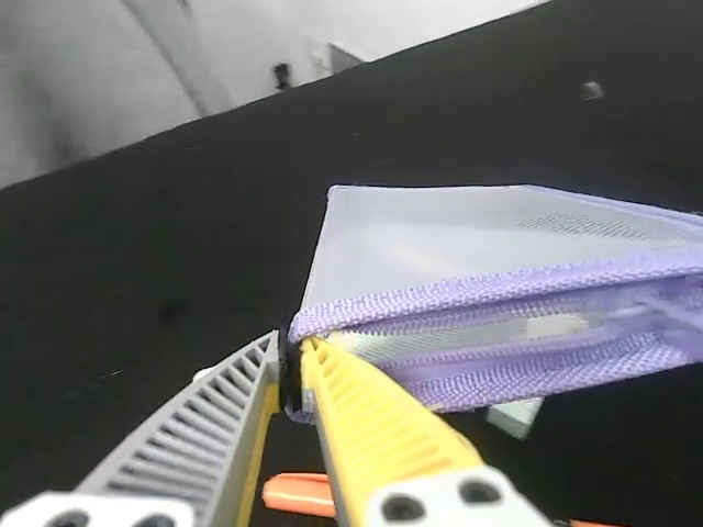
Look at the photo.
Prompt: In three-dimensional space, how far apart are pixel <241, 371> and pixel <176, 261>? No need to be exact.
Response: 9 inches

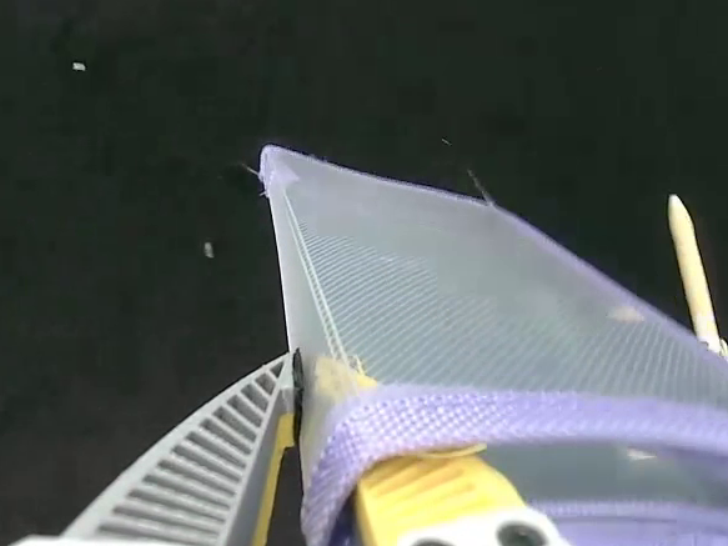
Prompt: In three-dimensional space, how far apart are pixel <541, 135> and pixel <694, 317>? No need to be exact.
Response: 5 inches

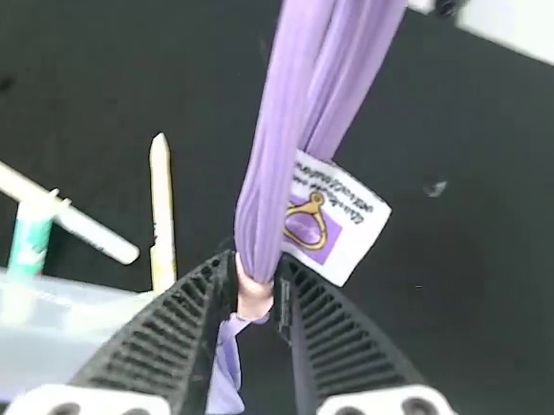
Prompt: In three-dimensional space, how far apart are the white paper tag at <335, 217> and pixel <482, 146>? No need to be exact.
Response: 13 inches

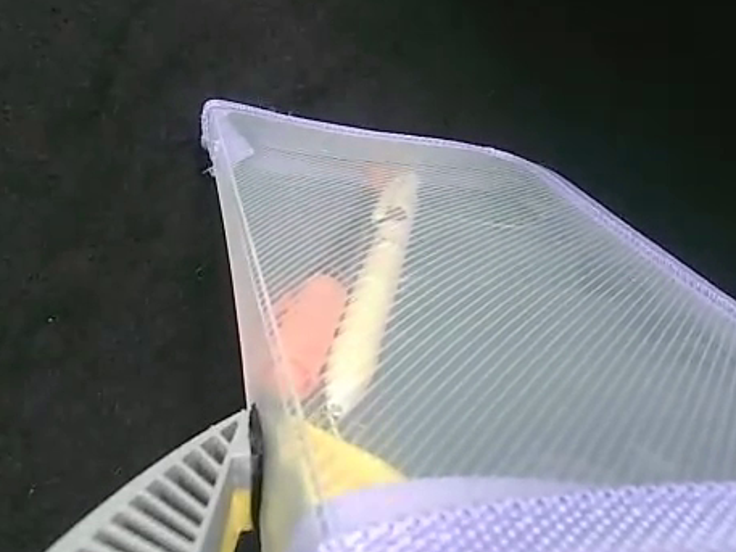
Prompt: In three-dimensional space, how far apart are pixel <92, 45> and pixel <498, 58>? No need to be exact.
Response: 6 inches

